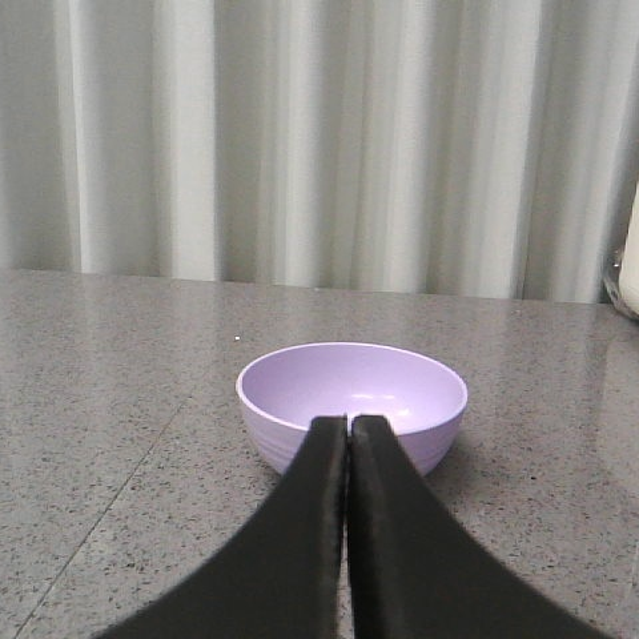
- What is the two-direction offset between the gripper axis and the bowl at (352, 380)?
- Right by 0.003m, down by 0.136m.
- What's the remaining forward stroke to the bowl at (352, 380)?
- 0.286m.
